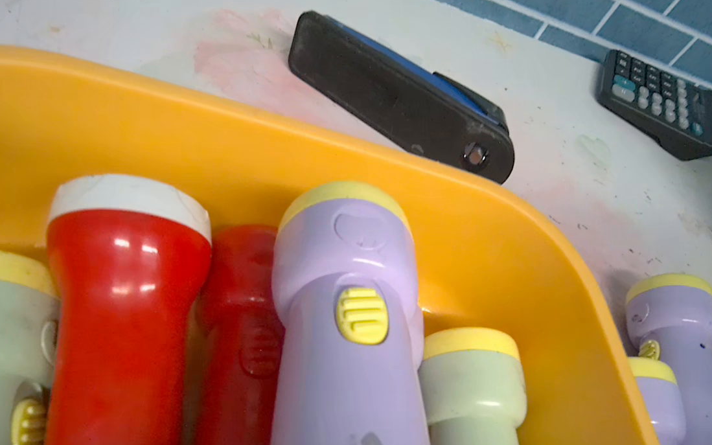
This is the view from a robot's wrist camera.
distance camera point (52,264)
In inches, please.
Point (52,264) appears at a camera distance of 5.1 inches.
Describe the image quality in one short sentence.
The photo is evenly lit but a little soft and grainy, with bright reflections on the glossy plastic.
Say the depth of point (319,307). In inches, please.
Seen from the camera, point (319,307) lies at a depth of 4.4 inches.
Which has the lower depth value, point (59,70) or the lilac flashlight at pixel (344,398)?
Between point (59,70) and the lilac flashlight at pixel (344,398), the one closer to the camera is the lilac flashlight at pixel (344,398).
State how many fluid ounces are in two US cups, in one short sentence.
Two US cups hold 16 US fluid ounces.
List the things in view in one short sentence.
There are red, lilac and pale grey-green flashlights, a yellow-orange bin, a long black and blue object, a calculator, a stained white surface and blue tiles.
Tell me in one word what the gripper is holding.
Nothing
